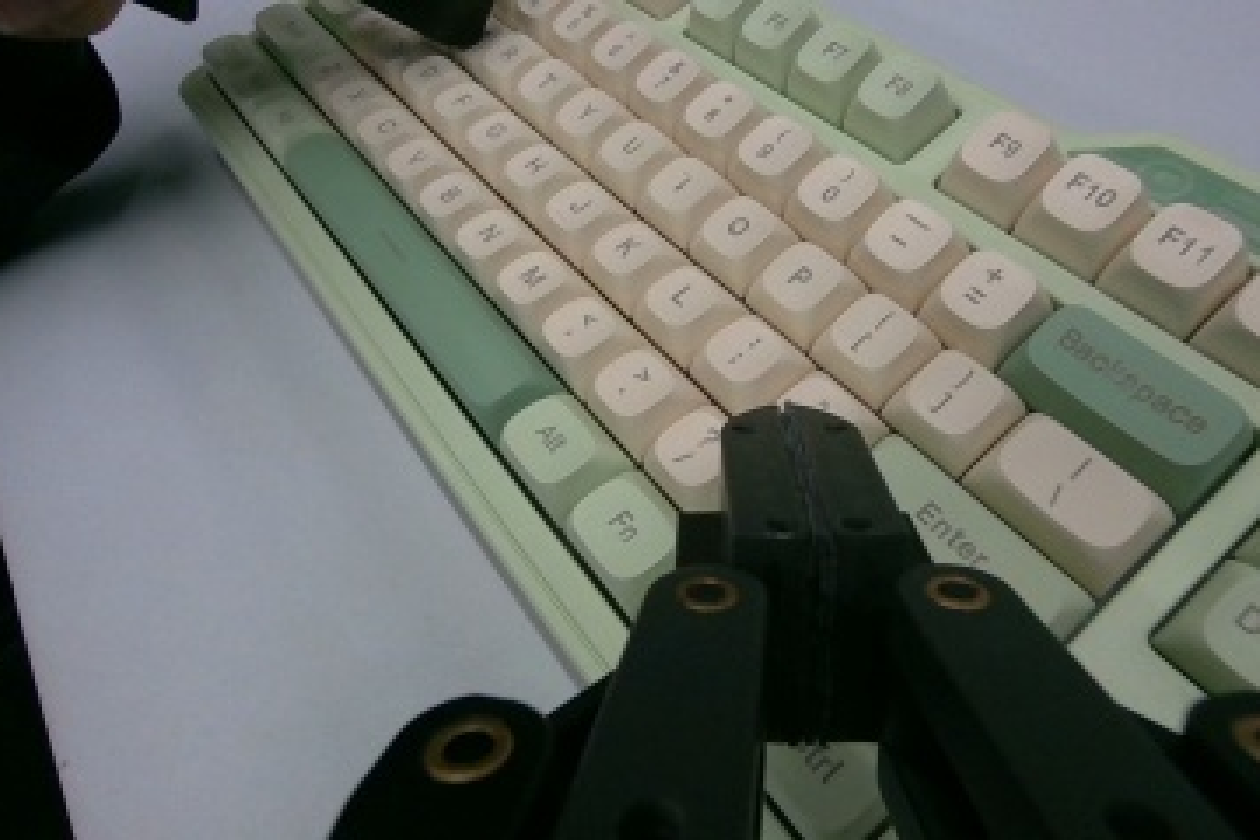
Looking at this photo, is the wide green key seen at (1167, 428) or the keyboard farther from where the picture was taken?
The keyboard, it's more distant.
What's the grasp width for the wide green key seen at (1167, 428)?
Best guess: 1.8 cm.
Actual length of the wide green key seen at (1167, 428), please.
3.6 cm.
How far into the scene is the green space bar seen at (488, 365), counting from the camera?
Depth: 15.3 cm.
